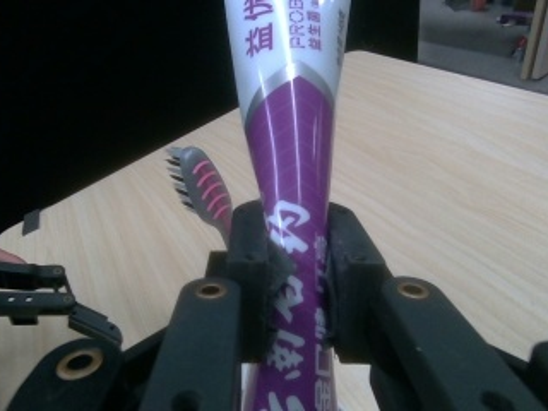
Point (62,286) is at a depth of 25.7 centimeters.
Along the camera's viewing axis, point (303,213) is 8.3 centimeters out.
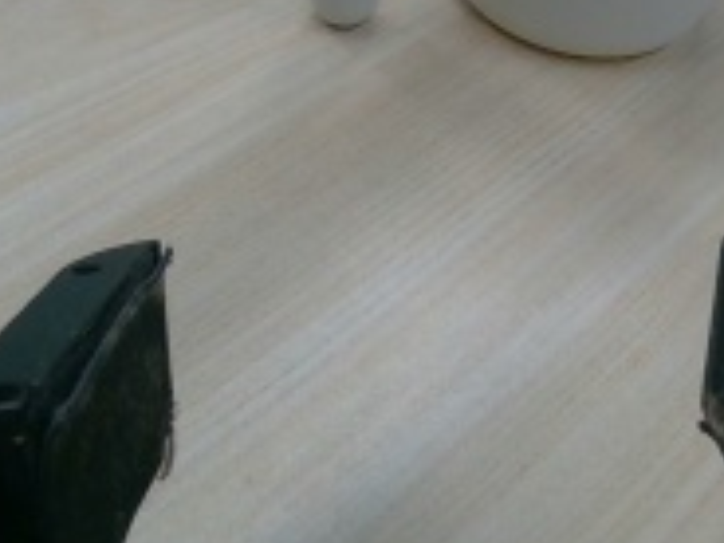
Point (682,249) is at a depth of 18.0 centimeters.
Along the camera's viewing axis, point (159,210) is 17.9 centimeters out.
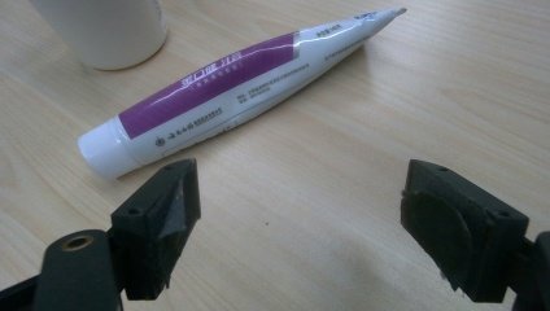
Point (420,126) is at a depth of 16.6 centimeters.
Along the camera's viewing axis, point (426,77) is 18.6 centimeters out.
